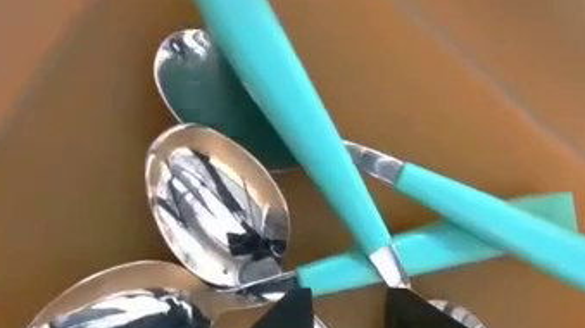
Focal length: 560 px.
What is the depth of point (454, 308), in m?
0.211
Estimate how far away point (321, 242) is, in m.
0.193
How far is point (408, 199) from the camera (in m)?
0.201
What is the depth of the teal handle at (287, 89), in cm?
16.7
